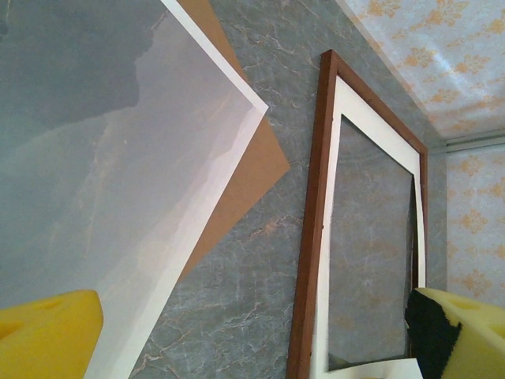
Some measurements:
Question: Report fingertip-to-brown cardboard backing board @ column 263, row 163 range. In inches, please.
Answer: The fingertips are 8.6 inches from the brown cardboard backing board.

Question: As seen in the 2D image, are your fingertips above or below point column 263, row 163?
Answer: The fingertips appear below point column 263, row 163 in the 2D image.

